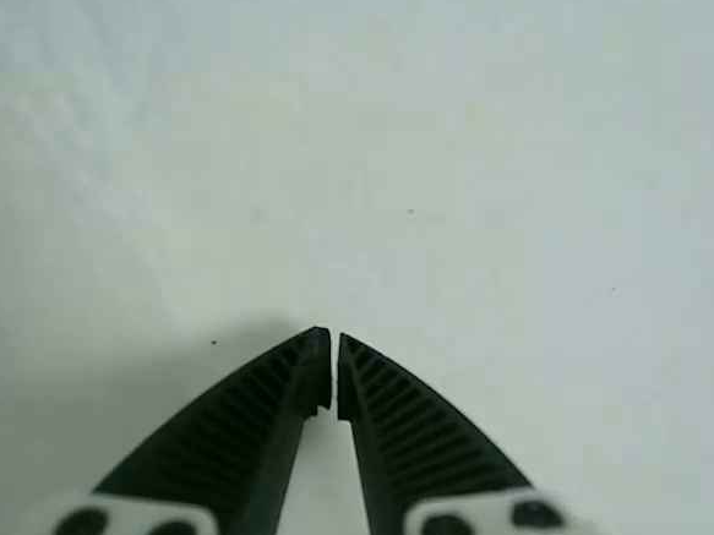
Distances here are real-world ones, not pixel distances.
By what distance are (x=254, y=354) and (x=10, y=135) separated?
0.249ft

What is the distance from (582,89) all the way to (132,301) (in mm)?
125

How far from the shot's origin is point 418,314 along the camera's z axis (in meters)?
0.137

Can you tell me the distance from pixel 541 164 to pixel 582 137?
1.3 cm

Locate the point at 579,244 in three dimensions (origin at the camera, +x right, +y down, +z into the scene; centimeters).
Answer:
(5.8, -0.6, 14.3)

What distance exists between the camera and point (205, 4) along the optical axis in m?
0.135

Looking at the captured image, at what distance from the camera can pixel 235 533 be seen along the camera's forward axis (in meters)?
0.076

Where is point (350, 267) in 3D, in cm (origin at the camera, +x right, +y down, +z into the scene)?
(-0.2, 0.0, 13.6)

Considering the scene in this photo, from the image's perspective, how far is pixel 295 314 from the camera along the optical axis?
13.4 centimetres

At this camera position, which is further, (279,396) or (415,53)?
(415,53)

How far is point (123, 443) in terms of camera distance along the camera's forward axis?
129 millimetres

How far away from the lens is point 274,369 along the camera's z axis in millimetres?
114

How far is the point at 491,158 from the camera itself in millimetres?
141

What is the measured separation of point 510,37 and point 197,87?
8.0 centimetres

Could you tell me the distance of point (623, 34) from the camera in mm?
147

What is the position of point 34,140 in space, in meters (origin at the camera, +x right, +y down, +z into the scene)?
(-0.075, -0.030, 0.129)

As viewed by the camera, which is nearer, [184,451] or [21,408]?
[184,451]

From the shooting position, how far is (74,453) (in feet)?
0.417

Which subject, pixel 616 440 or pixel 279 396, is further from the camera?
pixel 616 440

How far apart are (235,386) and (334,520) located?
4.9cm

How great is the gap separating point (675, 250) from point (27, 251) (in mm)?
161
